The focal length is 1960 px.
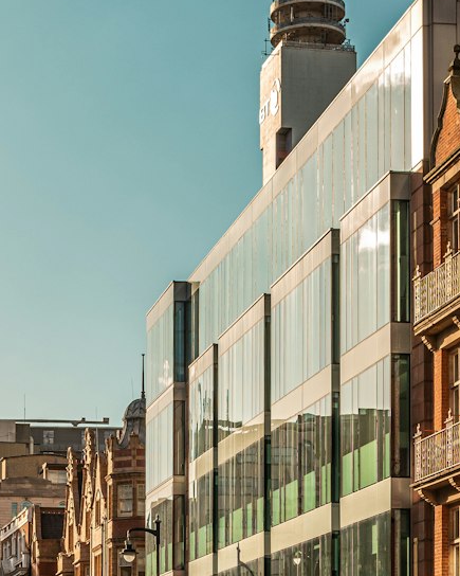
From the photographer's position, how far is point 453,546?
43.0 m

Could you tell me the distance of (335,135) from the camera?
169ft

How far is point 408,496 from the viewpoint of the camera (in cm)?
4452

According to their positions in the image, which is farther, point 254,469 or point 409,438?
point 254,469

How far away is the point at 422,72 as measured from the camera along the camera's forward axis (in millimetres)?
43876

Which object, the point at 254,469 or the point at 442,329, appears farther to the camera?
the point at 254,469

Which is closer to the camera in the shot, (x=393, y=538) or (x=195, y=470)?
(x=393, y=538)

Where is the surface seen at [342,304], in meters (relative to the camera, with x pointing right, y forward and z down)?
(2.83, 49.43, 0.41)

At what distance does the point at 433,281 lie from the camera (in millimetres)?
43038

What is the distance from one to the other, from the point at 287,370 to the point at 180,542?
18311 mm

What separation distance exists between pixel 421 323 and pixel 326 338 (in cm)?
684

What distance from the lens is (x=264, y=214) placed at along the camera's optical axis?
5985 centimetres

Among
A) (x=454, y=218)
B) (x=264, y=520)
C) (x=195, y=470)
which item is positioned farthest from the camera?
(x=195, y=470)

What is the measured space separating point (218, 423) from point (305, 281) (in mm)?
13120

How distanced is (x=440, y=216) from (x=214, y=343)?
24319 mm

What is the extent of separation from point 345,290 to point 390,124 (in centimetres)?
483

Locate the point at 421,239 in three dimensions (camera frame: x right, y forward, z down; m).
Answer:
(4.35, 44.41, -1.09)

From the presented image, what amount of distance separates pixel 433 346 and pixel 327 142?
1019 centimetres

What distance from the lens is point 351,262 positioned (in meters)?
48.8

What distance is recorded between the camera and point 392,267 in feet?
149

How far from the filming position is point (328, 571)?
4917 cm

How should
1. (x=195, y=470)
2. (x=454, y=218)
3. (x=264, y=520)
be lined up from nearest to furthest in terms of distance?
(x=454, y=218)
(x=264, y=520)
(x=195, y=470)

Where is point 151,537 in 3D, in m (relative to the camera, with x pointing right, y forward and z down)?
(-3.14, 78.67, 10.00)
